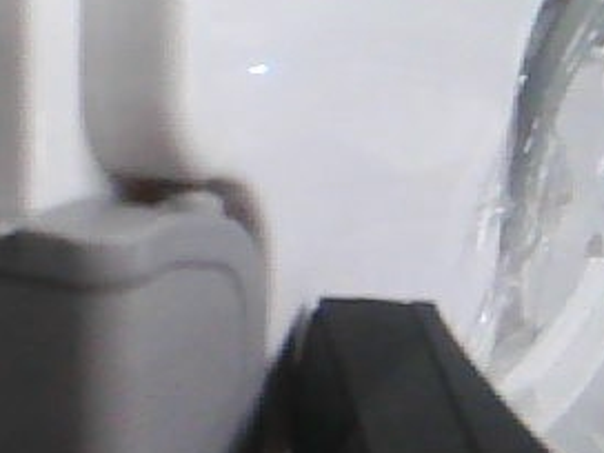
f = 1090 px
how far away is the spot at pixel (67, 32) from the spot at pixel (403, 369)
(in inches) Return JSON. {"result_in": 1.7}
How far from the spot at pixel (387, 67) is the spot at pixel (149, 227) (inches)? Return JSON. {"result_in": 2.0}
How far is the spot at pixel (196, 81) from where the picture was taken (inches)? Return JSON. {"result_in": 3.9}
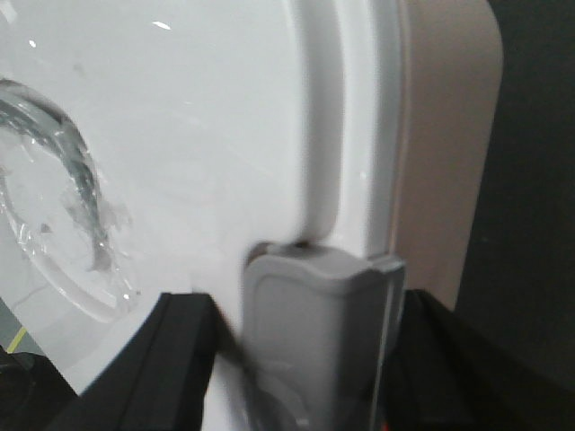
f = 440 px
how far away is the spot at pixel (443, 105) from the spot at pixel (518, 354)
(in inches) Return JSON. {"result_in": 8.9}
How far from the spot at pixel (393, 144) is the spot at pixel (61, 160) (inches)? Return JSON. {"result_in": 4.5}
How far is the spot at pixel (61, 160) from where the picture was taken (inches)? Return JSON. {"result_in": 5.8}
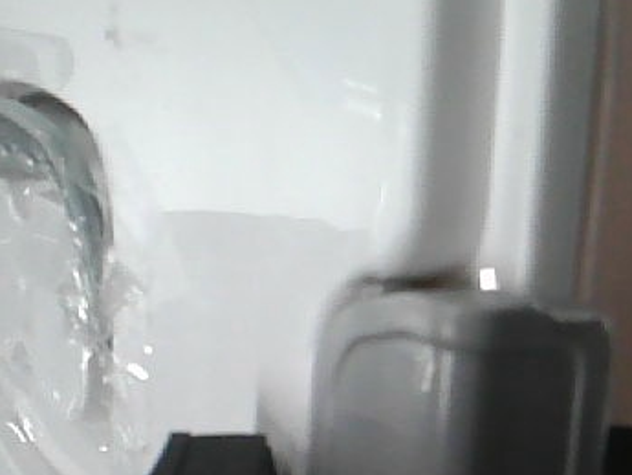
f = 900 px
how far away is the spot at pixel (389, 296) from the spot at pixel (187, 318)
(in inches) Return JSON. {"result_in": 2.2}
How far from the spot at pixel (174, 202) is the spot at pixel (28, 415) (inches)? Return JSON. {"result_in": 3.2}
How far is the spot at pixel (490, 441) from where the picture was taken (inches)? Return JSON. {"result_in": 3.2}
